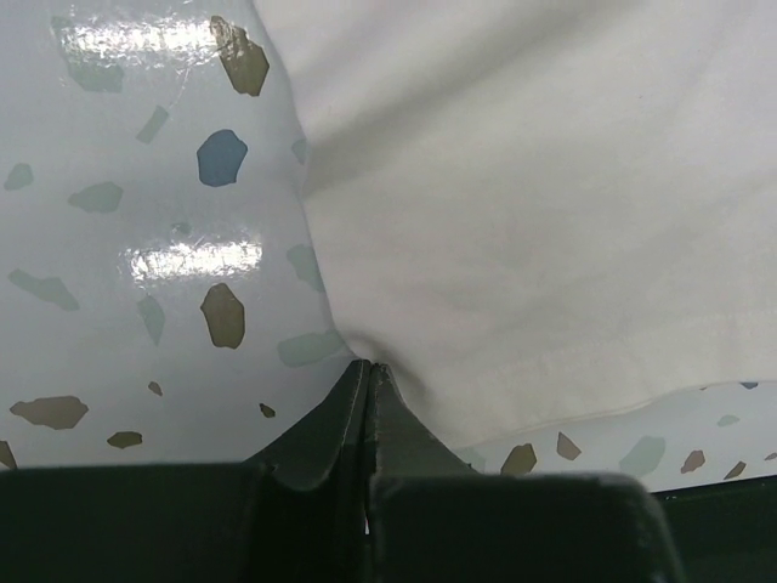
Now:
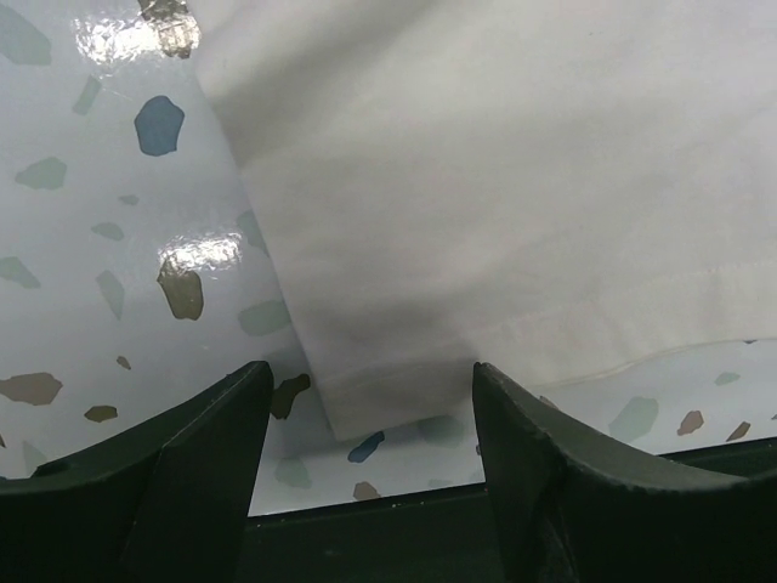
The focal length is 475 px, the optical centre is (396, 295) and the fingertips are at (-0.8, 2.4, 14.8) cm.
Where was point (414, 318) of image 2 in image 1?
[457, 351]
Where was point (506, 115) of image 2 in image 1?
[558, 164]
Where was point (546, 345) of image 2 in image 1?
[575, 381]
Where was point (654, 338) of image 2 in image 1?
[676, 376]
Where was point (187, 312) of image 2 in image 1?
[227, 341]
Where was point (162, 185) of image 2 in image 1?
[217, 215]
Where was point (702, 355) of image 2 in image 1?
[709, 397]
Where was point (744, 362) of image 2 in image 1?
[745, 406]
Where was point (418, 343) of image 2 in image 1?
[459, 375]
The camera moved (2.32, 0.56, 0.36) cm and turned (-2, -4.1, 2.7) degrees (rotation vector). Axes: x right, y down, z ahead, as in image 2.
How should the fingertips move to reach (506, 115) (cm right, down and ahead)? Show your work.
Same point in image 1: (558, 164)
Lens distortion: small
Corrected for the turn = (558, 164) rotated by (2, 4.1, -2.7) degrees = (592, 133)
Disparity in x = 592 − 506 = 86 px
Pixels from centre = 592 − 396 = 196 px
Depth = (focal length × move right − pixels from centre × move ahead) / disparity = (475 × 2.32 − 196 × 0.36) / 86 = (1102 − 70.56) / 86 = 1031.44 / 86 = 12.0 cm
Right of the camera = (x − centre x) × depth / focal length = (506 − 396) × 12.0 / 475 = 2.8 cm
Down from the camera = (y − centre y) × depth / focal length = (115 − 295) × 12.0 / 475 = -4.5 cm
From the fingertips = (right, down, depth) − fingertips = (2.8, -4.5, 12.0) − (-0.8, 2.4, 14.8) = (3.6, -6.9, -2.8) cm
Between the fingers? no
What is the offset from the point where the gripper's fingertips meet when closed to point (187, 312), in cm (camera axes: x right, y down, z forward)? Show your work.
Same point in image 1: (227, 341)
Lens distortion: small
Corrected for the turn = (227, 341) rotated by (2, 4.1, -2.7) degrees = (267, 330)
Disparity in x = 267 − 187 = 80 px
Pixels from centre = 267 − 396 = -129 px
Depth = (focal length × move right − pixels from centre × move ahead) / disparity = (475 × 2.32 − (-129) × 0.36) / 80 = (1102 − (-46.44)) / 80 = 1148.44 / 80 = 14.4 cm
Right of the camera = (x − centre x) × depth / focal length = (187 − 396) × 14.4 / 475 = -6.3 cm
Down from the camera = (y − centre y) × depth / focal length = (312 − 295) × 14.4 / 475 = 0.5 cm
From the fingertips = (right, down, depth) − fingertips = (-6.3, 0.5, 14.4) − (-0.8, 2.4, 14.8) = (-5.5, -1.9, -0.4) cm
Between the fingers? no
